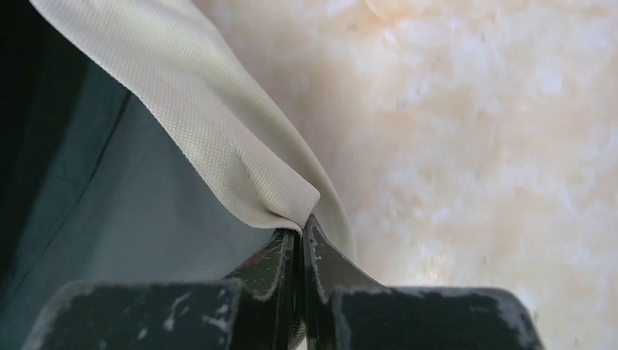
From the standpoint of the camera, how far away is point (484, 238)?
0.650 ft

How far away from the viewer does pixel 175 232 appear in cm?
22.7

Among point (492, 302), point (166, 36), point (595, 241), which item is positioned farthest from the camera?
point (595, 241)

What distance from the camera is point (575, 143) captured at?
0.638 feet

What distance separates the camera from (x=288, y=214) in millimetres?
133

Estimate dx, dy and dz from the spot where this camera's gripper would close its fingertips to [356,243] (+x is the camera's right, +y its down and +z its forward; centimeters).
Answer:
(3.5, 2.4, 6.0)

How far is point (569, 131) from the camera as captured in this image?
19.5cm

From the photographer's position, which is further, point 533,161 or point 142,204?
point 142,204

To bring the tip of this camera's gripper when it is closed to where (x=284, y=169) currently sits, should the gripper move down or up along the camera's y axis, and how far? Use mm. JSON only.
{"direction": "up", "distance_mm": 24}

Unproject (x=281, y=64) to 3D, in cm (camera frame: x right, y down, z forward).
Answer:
(-2.0, -8.0, 22.4)

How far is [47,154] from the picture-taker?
0.23m

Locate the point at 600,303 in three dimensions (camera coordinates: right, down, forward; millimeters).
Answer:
(175, 76, 187)

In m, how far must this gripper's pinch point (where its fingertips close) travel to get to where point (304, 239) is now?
0.04

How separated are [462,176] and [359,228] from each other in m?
0.07

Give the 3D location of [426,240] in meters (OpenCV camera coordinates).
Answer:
(0.076, 0.041, 0.203)

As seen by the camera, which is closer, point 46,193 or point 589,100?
point 589,100

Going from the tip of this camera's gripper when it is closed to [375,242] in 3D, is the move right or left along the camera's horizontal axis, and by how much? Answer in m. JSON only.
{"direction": "right", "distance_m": 0.048}

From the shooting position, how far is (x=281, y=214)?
133 millimetres

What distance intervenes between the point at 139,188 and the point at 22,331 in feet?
0.46

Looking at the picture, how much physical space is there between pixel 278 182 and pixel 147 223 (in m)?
0.15

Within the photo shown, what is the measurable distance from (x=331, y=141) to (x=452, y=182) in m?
0.08

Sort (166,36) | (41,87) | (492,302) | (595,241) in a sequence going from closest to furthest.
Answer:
(492,302) → (166,36) → (595,241) → (41,87)

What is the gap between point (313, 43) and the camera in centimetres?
22.2

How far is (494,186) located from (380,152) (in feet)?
0.25

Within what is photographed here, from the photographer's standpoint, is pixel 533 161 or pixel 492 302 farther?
pixel 533 161

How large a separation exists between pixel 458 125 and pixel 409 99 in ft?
0.12

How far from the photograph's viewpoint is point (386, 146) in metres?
0.21
